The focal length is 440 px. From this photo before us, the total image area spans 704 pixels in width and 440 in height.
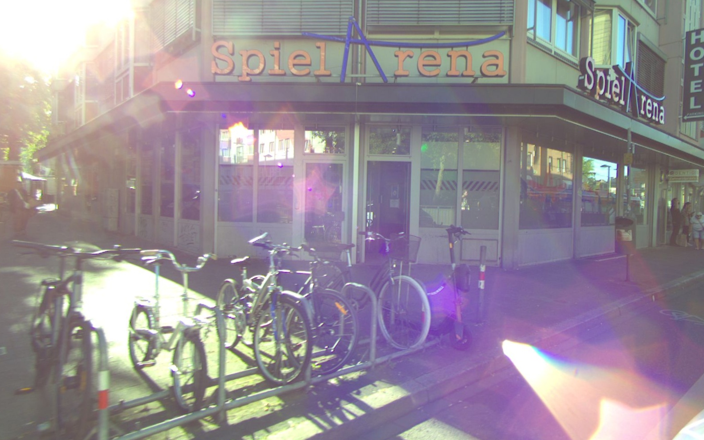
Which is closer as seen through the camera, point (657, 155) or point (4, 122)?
point (657, 155)

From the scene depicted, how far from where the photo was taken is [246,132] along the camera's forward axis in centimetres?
1102

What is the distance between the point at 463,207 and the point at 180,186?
6948mm

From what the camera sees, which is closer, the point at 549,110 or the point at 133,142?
the point at 549,110

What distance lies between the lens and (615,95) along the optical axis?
10038 mm

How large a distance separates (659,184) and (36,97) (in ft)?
126

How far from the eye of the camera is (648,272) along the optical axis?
31.4 ft

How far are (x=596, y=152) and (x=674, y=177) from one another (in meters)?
5.41

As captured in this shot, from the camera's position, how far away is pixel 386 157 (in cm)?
967

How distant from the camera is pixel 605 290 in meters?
7.48

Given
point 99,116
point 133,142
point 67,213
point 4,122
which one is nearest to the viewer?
point 99,116

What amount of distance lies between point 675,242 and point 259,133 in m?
16.2

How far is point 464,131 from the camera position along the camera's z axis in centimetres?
955

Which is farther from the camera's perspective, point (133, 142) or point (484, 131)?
point (133, 142)

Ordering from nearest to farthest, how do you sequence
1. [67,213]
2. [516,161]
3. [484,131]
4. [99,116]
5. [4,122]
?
[516,161] → [484,131] → [99,116] → [67,213] → [4,122]

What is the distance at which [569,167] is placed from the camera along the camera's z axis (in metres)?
11.2

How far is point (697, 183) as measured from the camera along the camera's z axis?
20612mm

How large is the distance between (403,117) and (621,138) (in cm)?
601

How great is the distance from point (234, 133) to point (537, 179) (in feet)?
24.3

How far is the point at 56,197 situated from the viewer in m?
24.7

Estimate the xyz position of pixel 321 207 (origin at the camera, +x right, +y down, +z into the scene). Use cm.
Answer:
(-77, -31, 1106)

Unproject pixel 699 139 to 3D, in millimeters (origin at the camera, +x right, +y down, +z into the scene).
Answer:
(13426, -3006, 17422)

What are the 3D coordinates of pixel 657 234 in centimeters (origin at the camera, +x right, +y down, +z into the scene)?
(1097, 50, 1622)
